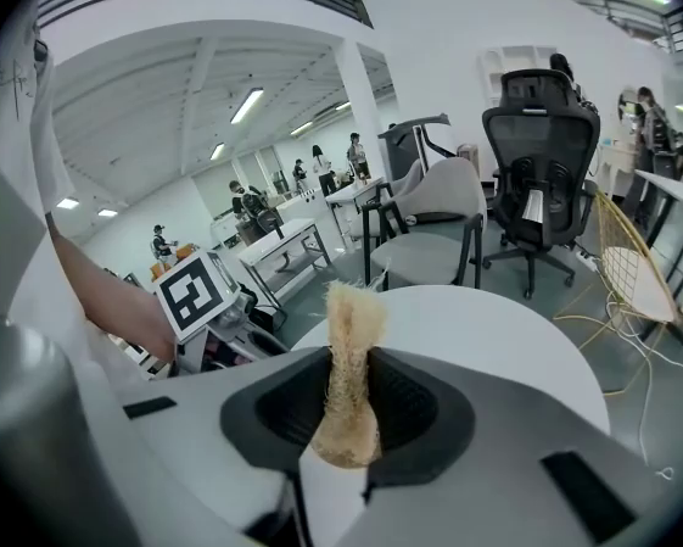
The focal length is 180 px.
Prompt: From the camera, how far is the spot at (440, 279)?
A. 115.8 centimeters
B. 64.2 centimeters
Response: B.

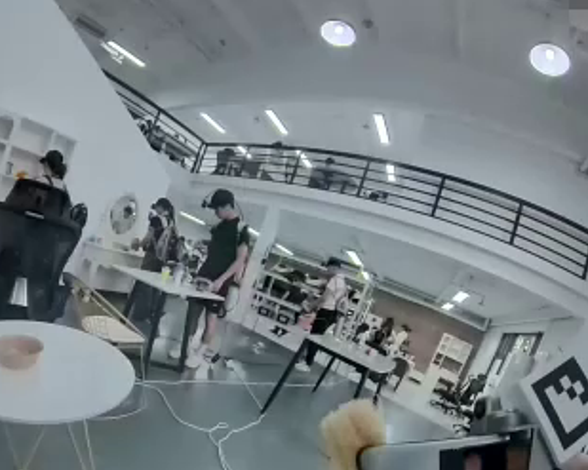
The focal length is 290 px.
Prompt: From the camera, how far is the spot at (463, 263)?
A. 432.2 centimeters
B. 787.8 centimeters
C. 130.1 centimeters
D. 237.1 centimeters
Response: A.

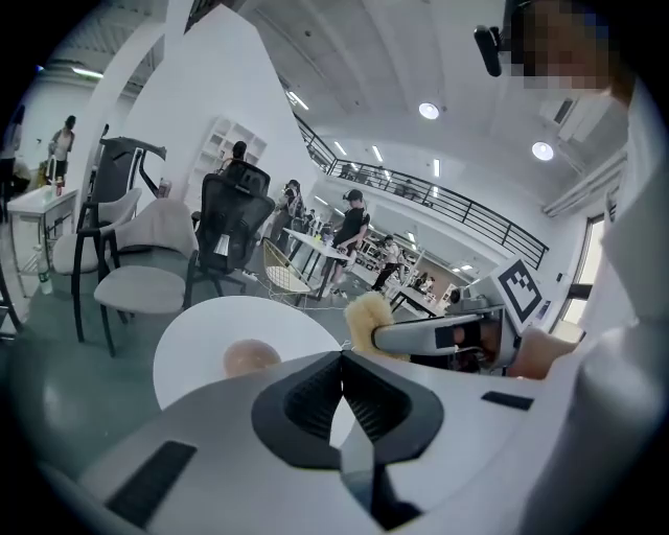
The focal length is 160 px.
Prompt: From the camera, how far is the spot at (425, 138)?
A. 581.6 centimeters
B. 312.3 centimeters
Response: B.

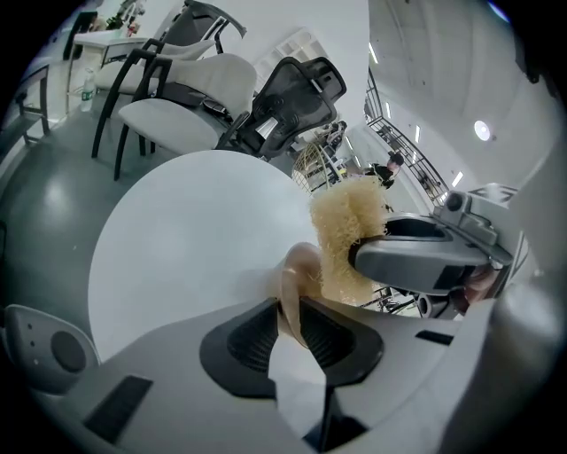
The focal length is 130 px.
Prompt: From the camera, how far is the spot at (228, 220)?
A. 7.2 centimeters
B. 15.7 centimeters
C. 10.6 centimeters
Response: B.

